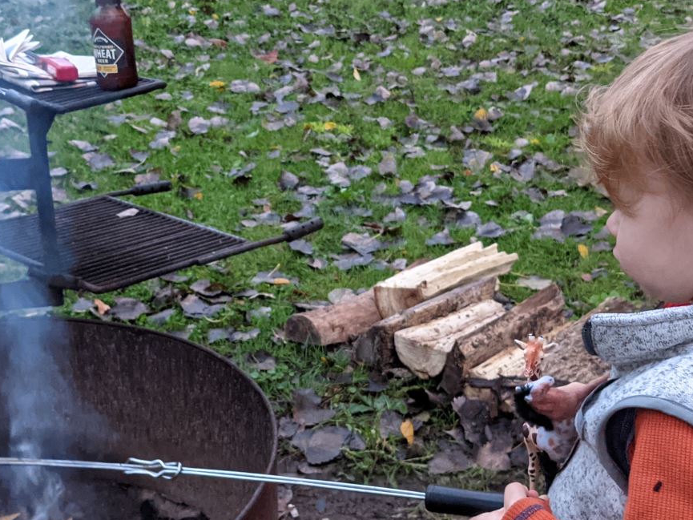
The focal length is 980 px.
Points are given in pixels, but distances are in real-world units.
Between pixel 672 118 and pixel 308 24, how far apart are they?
746cm

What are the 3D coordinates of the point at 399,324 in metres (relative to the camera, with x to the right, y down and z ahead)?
(0.21, 0.27, 4.02)

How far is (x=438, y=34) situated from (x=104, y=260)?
5.96m

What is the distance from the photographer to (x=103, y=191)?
18.2ft

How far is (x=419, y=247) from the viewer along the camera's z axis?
5.09 meters

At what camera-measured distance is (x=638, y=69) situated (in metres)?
1.66

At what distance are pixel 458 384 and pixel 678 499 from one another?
2411mm

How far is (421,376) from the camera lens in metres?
4.00

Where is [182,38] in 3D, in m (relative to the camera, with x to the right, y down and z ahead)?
(-1.36, -1.82, 8.17)

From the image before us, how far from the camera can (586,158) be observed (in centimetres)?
180

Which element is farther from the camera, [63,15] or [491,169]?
[63,15]

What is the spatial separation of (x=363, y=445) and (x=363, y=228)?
1834 mm

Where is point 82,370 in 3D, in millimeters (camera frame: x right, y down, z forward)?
(-875, 365, 3187)

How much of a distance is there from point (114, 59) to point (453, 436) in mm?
1857

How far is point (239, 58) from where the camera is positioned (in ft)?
25.8

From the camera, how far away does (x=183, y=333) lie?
436 centimetres

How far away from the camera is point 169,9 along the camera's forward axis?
884 cm

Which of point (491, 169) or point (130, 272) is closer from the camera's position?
point (130, 272)

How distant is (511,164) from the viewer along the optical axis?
6080 mm

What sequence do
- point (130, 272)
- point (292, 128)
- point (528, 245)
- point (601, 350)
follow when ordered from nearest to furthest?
point (601, 350) → point (130, 272) → point (528, 245) → point (292, 128)

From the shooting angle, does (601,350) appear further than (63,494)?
No

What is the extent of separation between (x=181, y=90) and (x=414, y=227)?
263 cm

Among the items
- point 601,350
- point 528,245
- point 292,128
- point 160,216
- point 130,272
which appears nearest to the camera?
point 601,350
